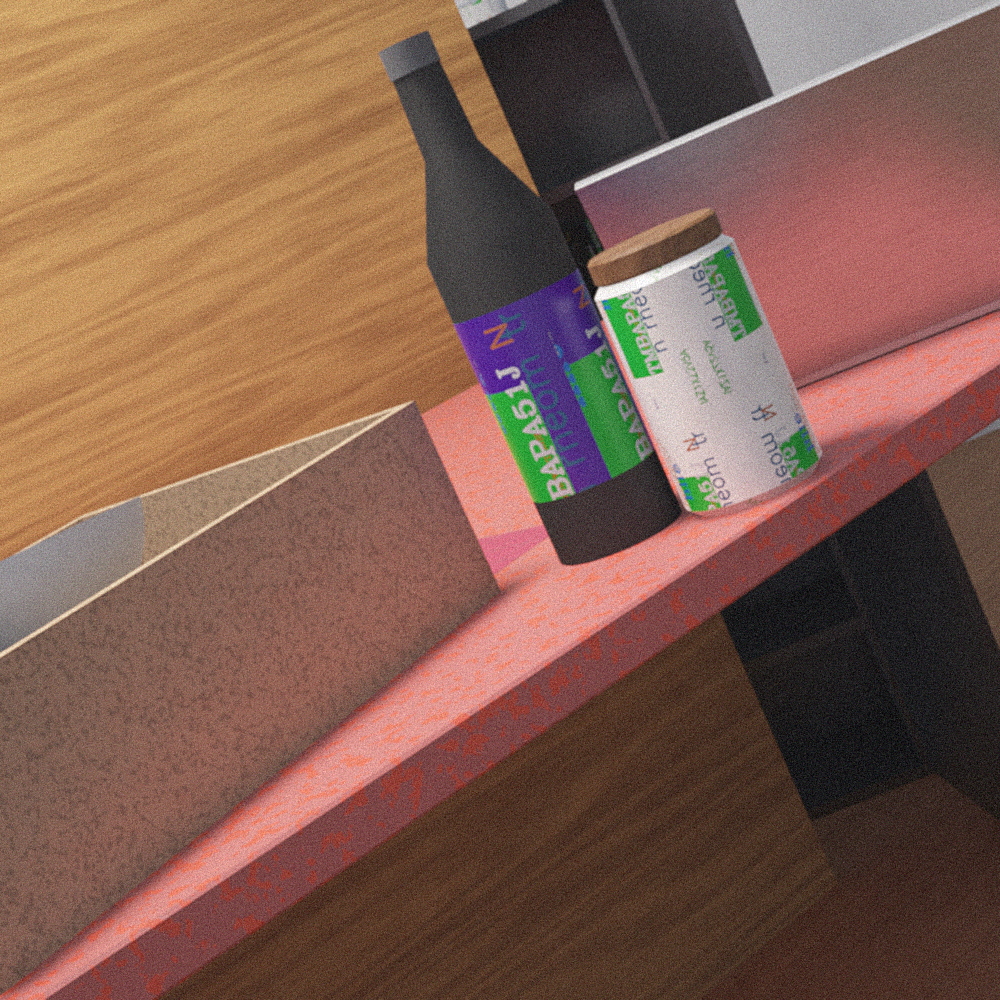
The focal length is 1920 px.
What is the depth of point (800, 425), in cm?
103.6
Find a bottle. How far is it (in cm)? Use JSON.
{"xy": [530, 330], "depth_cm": 103.8}
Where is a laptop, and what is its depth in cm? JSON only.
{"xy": [846, 197], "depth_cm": 120.4}
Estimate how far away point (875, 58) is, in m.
1.154
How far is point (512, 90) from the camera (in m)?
2.533
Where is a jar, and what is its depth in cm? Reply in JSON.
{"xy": [705, 365], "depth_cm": 101.2}
